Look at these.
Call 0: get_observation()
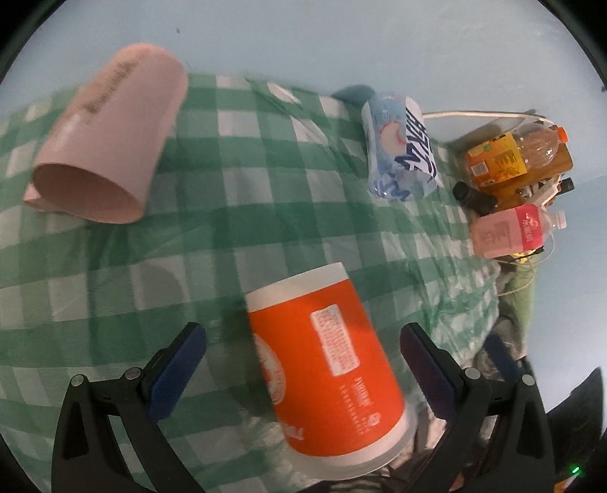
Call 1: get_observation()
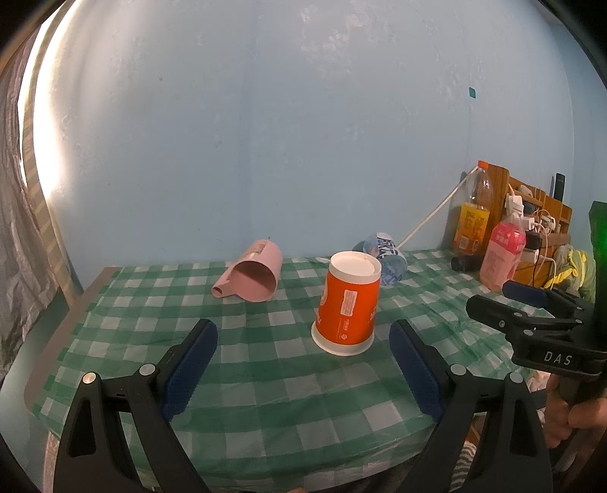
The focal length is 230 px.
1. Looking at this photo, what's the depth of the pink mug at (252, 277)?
39 cm
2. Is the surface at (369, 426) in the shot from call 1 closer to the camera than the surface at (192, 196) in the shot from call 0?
No
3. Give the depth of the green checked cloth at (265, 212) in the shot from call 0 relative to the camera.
17 cm
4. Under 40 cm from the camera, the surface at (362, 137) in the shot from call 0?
Yes
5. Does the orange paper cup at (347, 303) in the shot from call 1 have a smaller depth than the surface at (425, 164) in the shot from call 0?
No
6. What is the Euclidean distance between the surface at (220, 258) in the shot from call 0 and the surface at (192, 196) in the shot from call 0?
5 cm
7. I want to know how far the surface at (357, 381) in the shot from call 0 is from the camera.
10 cm
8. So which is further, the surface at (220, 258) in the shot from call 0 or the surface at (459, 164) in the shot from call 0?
The surface at (459, 164) in the shot from call 0
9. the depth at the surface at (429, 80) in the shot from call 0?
20 cm
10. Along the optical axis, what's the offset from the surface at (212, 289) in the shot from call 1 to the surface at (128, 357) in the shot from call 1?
-14 cm
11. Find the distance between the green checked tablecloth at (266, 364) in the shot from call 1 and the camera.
25 cm
